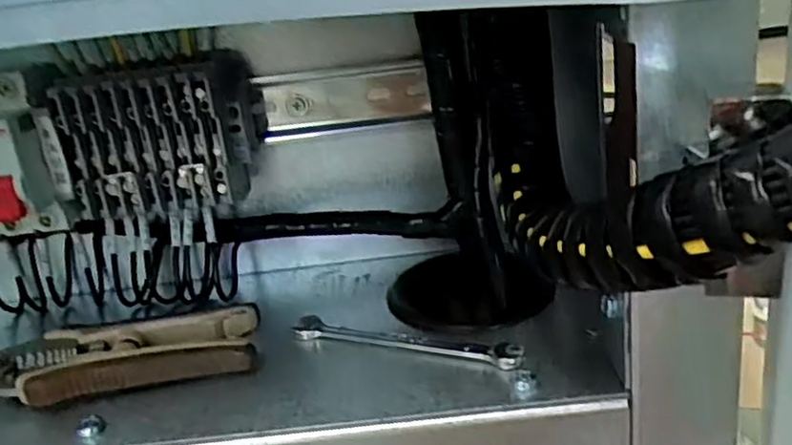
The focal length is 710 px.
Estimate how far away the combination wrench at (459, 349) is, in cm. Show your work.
Edge pixels: (296, 324), (523, 358)
True size parallel to the image plane: about 10.2 cm
Apparent size = sqrt((523 - 296)^2 + (358 - 324)^2) = 230 px
Depth = focal length * true size / apparent size = 710 * 10.2 / 230 = 31.5 cm
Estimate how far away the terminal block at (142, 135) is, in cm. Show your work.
Edge pixels: (52, 126), (268, 126)
True size parallel to the image plane: about 10.8 cm
Apparent size = 268 - 52 = 216 px
Depth = focal length * true size / apparent size = 710 * 10.8 / 216 = 35.5 cm
